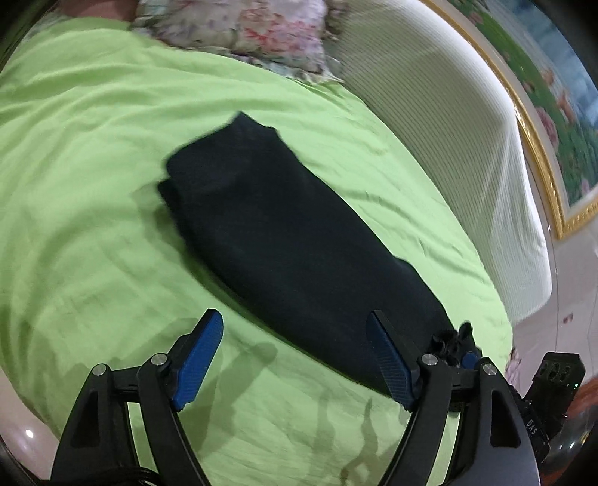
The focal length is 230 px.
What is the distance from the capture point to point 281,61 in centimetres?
36.7

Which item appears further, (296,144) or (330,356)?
(296,144)

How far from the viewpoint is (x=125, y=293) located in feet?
0.366

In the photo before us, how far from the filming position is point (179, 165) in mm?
143

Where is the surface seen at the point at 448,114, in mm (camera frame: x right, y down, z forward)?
(381, -336, 398)

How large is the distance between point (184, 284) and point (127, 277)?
39 mm

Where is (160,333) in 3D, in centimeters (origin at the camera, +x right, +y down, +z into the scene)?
(-8.1, 5.0, 11.7)

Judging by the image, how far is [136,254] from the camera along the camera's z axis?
0.124 meters

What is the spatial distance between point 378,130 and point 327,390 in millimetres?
514

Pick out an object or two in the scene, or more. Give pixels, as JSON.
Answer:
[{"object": "green sheet", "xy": [93, 187]}, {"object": "pants", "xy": [284, 239]}]

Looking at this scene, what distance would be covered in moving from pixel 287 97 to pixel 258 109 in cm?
9.4

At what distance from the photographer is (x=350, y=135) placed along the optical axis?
38.6 centimetres

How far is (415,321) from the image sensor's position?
243 mm

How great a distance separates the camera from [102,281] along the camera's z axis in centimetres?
10.4

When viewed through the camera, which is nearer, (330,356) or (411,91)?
(330,356)

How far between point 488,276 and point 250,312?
0.845 metres

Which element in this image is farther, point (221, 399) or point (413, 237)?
point (413, 237)

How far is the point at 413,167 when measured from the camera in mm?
486
